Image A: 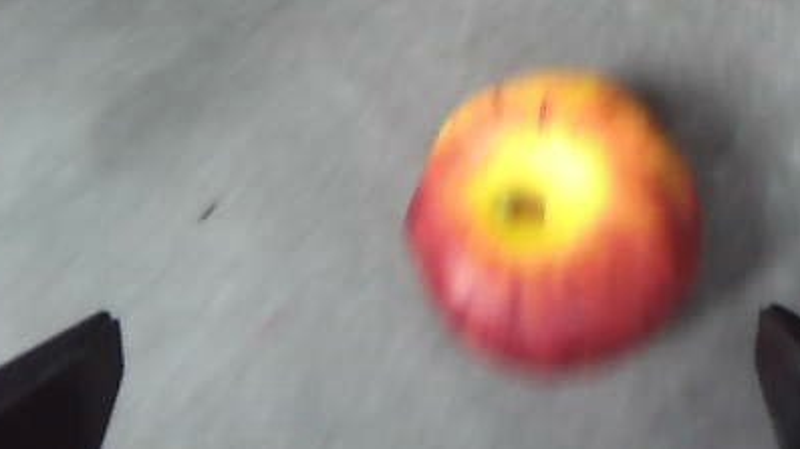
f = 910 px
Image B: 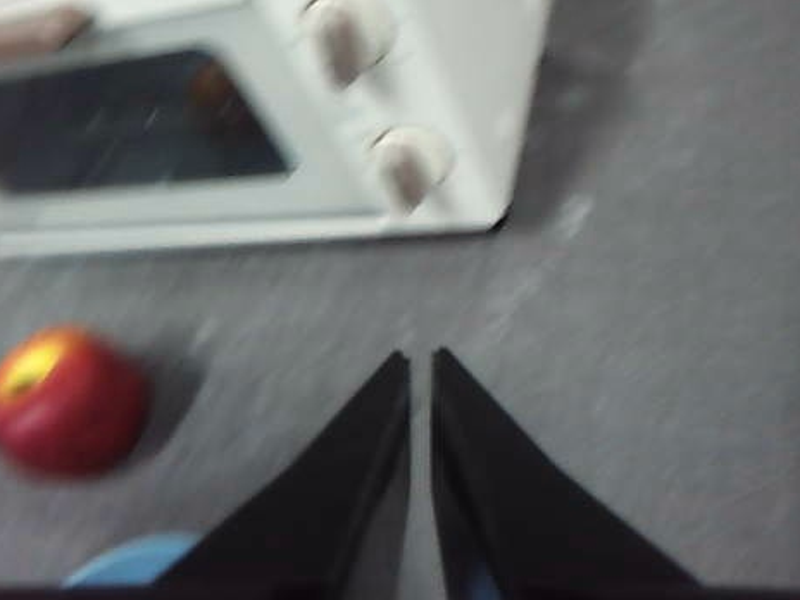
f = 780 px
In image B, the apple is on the left.
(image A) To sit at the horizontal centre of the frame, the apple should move left.
